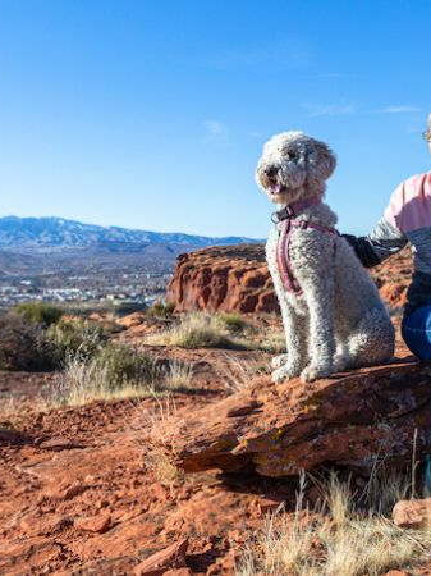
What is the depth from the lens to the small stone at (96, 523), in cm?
328.9
